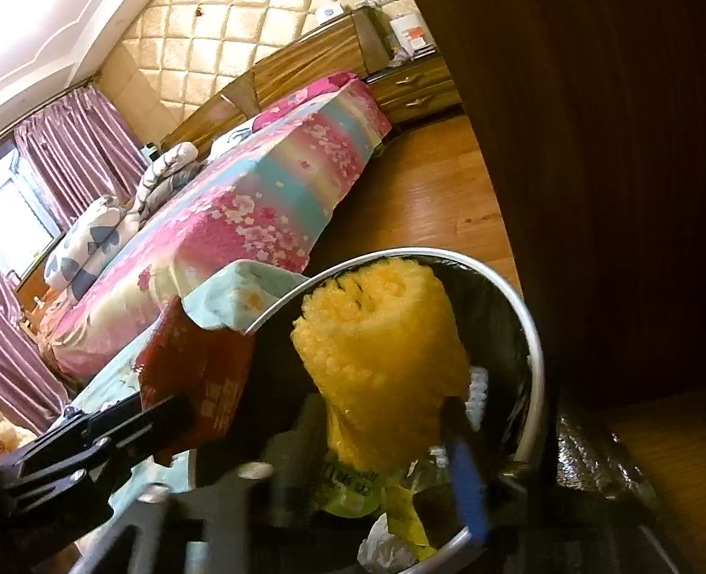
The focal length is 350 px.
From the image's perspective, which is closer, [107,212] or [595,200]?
[595,200]

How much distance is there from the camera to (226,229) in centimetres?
86.2

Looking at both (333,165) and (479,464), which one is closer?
(479,464)

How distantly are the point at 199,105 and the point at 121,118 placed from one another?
36.23 inches

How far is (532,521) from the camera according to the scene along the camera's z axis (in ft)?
0.18

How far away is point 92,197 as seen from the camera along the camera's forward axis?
2.26 metres

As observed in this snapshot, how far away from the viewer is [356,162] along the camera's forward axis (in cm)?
149.2

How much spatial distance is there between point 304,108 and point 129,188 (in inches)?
78.61

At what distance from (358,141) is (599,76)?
1.49 m

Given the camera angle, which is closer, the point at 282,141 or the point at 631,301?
the point at 631,301

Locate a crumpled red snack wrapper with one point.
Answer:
(196, 361)

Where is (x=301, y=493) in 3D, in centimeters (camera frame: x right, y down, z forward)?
(-1.2, 4.6, 7.0)

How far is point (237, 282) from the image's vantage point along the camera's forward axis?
15.21 inches

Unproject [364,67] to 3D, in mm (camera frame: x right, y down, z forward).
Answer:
(41, -1341, 1873)

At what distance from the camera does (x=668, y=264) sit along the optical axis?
0.827 feet

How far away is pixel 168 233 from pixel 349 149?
90.9 centimetres

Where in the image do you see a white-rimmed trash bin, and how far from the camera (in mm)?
(536,356), 113 mm

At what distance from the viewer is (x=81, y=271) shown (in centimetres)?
144.9

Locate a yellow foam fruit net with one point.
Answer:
(384, 344)

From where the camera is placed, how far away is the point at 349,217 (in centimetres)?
149.9
